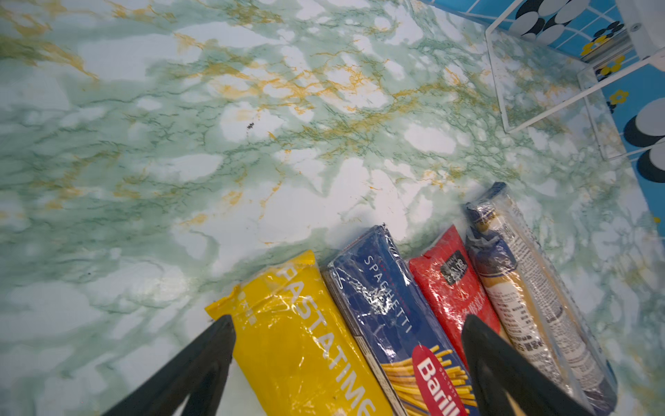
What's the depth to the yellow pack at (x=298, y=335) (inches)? around 7.1 inches
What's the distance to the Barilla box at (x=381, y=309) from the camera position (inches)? around 7.9 inches
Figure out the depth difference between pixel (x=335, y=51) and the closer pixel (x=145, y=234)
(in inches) around 4.6 inches
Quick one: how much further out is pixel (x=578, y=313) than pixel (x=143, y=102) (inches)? around 2.9 inches
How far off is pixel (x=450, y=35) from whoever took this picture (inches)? around 15.7 inches
